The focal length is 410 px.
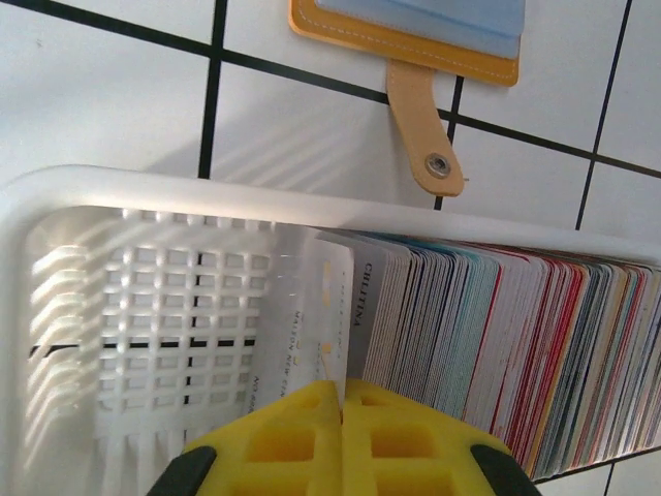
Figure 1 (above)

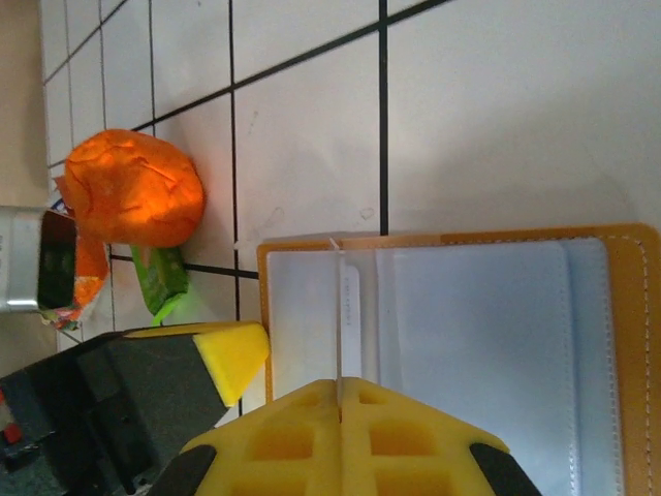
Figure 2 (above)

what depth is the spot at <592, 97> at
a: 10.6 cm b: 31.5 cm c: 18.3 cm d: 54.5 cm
a
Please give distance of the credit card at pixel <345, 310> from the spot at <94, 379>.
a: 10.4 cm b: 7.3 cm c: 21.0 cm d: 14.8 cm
a
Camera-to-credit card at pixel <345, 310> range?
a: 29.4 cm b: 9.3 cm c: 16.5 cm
c
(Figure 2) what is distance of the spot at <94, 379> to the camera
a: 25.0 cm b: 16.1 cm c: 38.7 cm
b
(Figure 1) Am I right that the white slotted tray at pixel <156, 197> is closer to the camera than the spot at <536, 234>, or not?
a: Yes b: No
a
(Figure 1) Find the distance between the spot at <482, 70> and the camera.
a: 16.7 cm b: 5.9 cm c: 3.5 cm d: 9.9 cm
a
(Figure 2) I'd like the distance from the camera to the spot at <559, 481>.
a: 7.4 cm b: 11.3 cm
b
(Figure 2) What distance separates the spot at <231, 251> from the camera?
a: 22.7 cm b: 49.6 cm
a
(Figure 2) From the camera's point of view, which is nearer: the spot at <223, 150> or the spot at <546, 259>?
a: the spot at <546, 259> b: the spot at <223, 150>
a
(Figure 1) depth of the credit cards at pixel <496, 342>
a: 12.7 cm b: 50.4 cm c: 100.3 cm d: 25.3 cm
a
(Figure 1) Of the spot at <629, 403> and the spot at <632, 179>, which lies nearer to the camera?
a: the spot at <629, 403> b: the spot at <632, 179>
a
